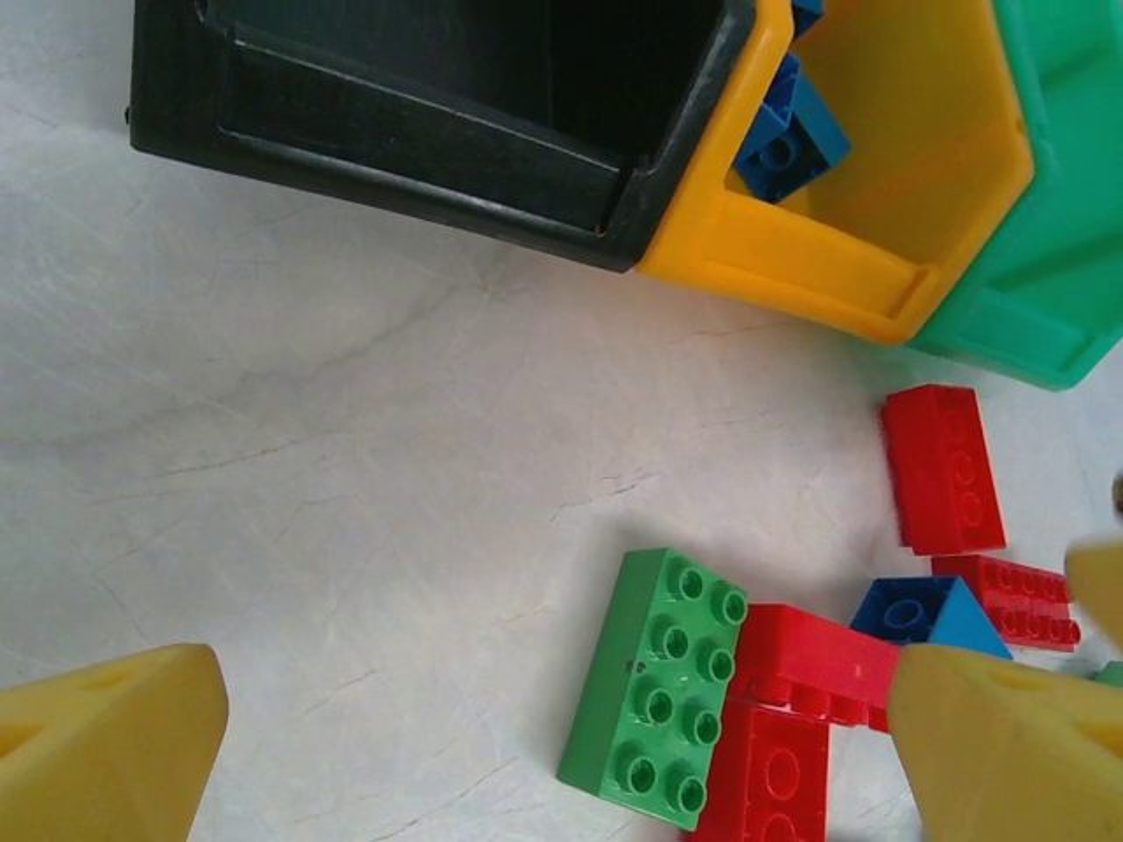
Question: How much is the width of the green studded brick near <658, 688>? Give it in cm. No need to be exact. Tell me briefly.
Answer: The real width of the green studded brick near <658, 688> is roughly 4 cm.

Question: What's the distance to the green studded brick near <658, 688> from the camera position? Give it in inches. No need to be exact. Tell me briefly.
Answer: The depth of the green studded brick near <658, 688> is 7 in.

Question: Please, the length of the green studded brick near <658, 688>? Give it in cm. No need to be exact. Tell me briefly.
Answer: Measured along its longest side, the green studded brick near <658, 688> is about 6 cm.

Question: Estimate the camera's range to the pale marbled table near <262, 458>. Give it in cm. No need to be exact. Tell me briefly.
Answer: Measured from the camera, the pale marbled table near <262, 458> is 16 cm away.

